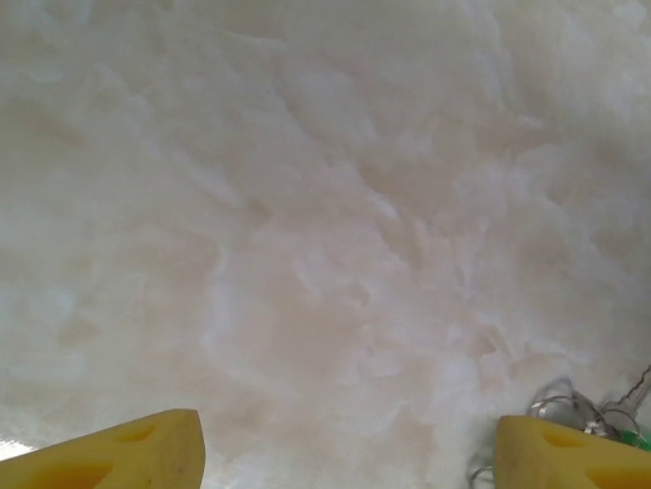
- The point at 537,440 — depth, in cm? Digits only.
= 8
- farther from camera: the point at 154,436 or the point at 93,4?
= point at 93,4
- How far does the point at 110,8 lie from the point of view of this shot, in cm? Digits only.
= 18
- Please estimate how far the point at 110,8 lies from the point at 154,436. Report lengths in cm. Digits only.
= 16
- Tell me the distance from the viewpoint to the point at 150,117. Report lengths in cm. Digits only.
= 19
- Report the point-to-point distance between the point at 150,117 and the point at 301,241. Report lengths in cm. Digits only.
= 7
- Tell me the distance between the camera and the point at 301,241. Report lengths in cm. Digits only.
= 20
